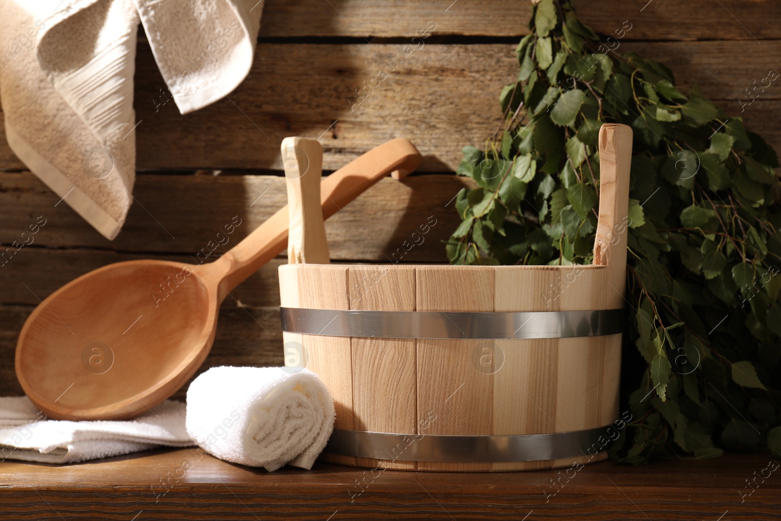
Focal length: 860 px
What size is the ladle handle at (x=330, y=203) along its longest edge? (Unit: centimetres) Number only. 21.4
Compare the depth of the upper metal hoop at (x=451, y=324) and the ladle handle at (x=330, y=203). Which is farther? ladle handle
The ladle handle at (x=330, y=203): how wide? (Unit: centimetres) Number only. 3.1
